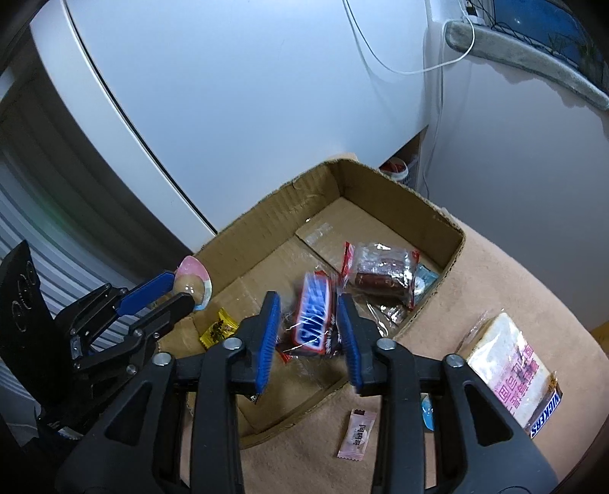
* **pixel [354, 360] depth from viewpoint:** 0.07m
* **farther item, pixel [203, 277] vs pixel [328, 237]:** pixel [328, 237]
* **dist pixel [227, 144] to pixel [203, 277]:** 0.16m
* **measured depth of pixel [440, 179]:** 0.67m
